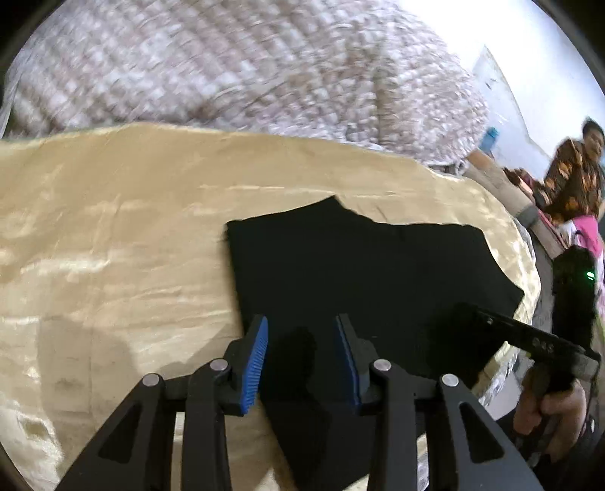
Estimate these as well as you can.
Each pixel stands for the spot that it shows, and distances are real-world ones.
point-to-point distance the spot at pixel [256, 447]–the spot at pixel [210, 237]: 6.0 inches.
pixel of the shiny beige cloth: [113, 234]
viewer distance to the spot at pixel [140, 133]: 9.6 inches.
